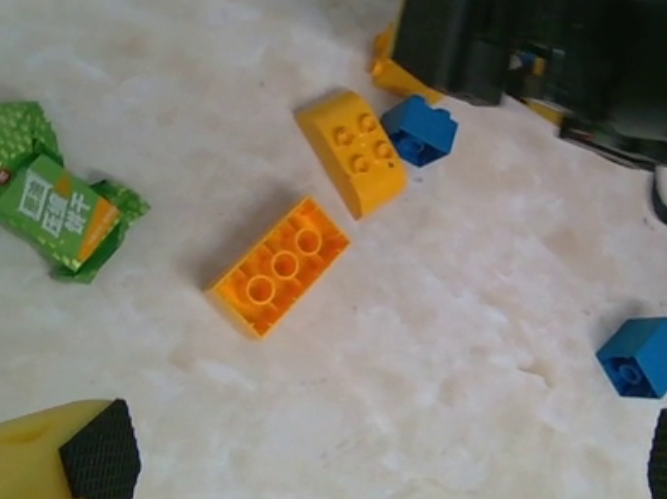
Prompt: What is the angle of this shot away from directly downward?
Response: Approximately 24°

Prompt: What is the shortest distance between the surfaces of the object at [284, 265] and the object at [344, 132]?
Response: Approximately 19 mm

